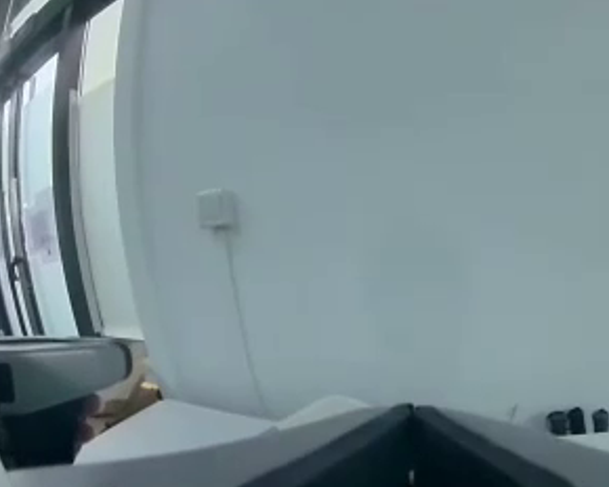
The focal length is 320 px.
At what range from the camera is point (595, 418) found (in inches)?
17.46

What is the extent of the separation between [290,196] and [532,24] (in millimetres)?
650

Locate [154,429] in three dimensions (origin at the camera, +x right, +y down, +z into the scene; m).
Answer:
(-0.406, 0.453, 0.759)

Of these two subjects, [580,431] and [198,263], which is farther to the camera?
[198,263]

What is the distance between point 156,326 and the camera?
3.141ft

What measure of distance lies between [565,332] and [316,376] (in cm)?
60.2

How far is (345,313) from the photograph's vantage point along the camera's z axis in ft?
2.333

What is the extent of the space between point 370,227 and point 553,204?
1.273 feet

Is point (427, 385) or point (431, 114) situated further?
point (427, 385)

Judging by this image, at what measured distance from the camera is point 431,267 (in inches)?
24.22

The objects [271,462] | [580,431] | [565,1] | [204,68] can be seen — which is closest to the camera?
[271,462]

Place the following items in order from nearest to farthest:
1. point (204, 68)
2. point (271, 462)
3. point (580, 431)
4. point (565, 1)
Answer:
point (271, 462)
point (565, 1)
point (580, 431)
point (204, 68)

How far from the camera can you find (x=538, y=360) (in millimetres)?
533

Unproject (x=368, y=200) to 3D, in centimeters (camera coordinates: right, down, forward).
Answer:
(13.1, -9.1, 65.7)

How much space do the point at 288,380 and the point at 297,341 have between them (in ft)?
0.399

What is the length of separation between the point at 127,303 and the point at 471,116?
1577mm

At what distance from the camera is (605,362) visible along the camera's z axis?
46.2 cm

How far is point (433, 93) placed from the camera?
571 mm

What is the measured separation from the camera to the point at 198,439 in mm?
701

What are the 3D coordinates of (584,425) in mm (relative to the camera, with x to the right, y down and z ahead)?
(603, 437, 468)

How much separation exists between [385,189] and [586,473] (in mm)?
628

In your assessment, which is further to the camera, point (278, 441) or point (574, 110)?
point (574, 110)

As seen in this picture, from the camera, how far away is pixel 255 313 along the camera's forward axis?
81.8 cm
